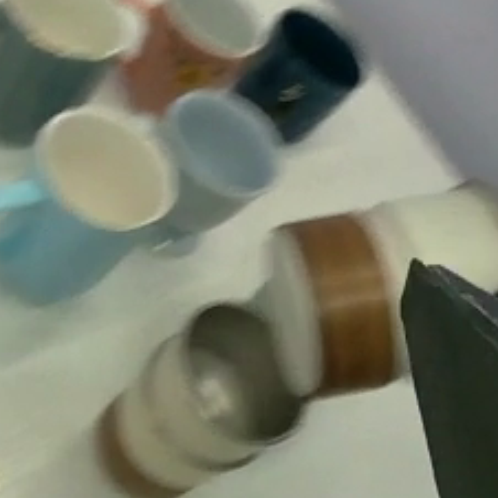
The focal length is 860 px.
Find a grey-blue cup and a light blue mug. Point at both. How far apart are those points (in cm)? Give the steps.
Grey-blue cup: pixel (217, 137), depth ≈ 60.2 cm
Light blue mug: pixel (56, 230), depth ≈ 46.7 cm
Gap in the image plane ≈ 10.8 cm
Depth gap = 60.2 − 46.7 = 13.5 cm
Distance = √(gap in the image plane² + depth gap²) = √(10.8² + 13.5²) = 17.3 cm
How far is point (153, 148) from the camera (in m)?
0.51
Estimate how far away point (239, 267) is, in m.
0.64
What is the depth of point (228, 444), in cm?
41.7
